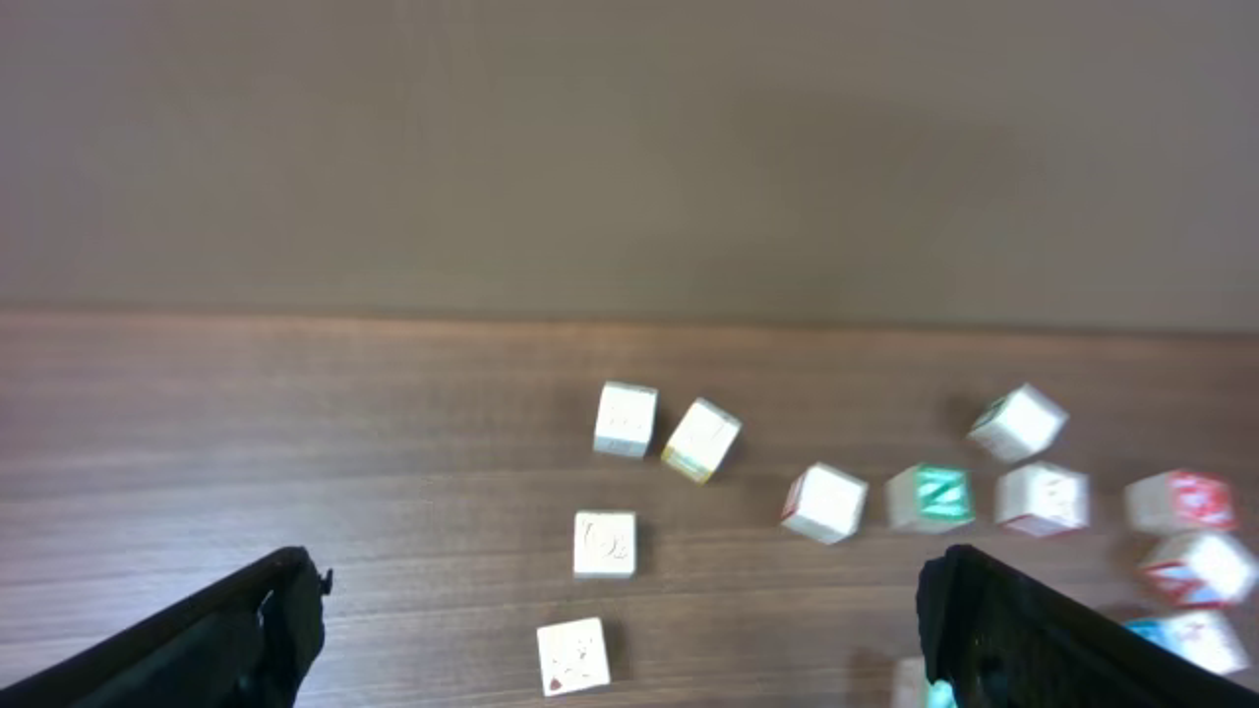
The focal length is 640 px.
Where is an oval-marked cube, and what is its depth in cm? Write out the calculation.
Location: (1043, 490)
Opposite edges: (1042, 463), (1042, 535)
Apparent size = 535 - 463 = 72 px
Physical size: about 4.2 cm
Depth = focal length * physical size / apparent size = 640 * 4.2 / 72 = 37.3 cm
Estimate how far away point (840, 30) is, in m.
0.227
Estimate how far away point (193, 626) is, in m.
0.069
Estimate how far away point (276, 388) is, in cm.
37.1
